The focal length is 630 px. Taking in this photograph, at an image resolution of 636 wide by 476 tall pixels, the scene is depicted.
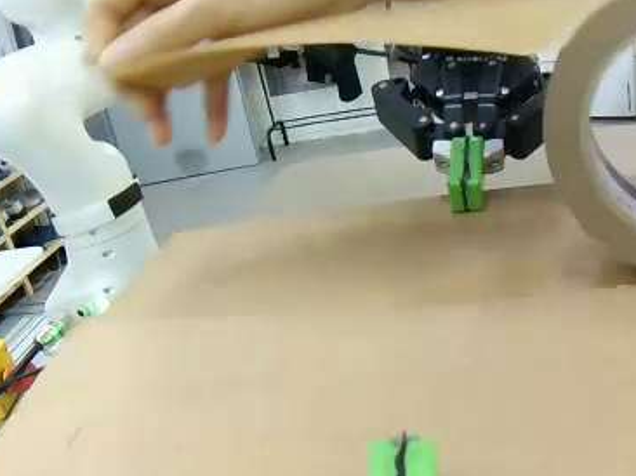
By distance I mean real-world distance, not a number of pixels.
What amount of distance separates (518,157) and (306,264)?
14.2 cm

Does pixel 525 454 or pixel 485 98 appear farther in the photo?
pixel 485 98

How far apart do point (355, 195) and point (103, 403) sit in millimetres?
484

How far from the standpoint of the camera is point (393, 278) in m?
0.271

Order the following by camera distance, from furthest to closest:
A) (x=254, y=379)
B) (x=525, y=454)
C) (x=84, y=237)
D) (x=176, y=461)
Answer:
(x=84, y=237) > (x=254, y=379) > (x=176, y=461) > (x=525, y=454)

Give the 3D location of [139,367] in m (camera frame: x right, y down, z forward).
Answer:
(-0.076, 0.053, 0.252)

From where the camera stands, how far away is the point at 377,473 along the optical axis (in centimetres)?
13.2

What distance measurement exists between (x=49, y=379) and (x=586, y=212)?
0.774 feet

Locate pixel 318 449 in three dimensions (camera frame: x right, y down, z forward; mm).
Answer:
(0, 65, 185)

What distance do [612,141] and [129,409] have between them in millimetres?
652

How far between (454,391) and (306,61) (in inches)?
151.79

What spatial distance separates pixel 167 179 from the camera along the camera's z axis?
4.131 metres

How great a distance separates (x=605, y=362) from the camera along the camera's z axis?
18.9 cm

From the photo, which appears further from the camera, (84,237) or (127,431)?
(84,237)

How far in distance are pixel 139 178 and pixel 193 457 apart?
13.603 ft

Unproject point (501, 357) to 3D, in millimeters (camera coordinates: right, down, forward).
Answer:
(63, 41, 205)

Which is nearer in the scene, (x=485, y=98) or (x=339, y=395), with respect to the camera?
(x=339, y=395)

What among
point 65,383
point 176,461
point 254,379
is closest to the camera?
point 176,461

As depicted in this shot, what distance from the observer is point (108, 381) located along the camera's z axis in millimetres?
247

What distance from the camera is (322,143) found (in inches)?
161.71

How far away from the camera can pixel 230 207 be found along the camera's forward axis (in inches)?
132.01

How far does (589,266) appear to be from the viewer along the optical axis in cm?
24.5

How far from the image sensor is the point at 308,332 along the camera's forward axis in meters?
0.248
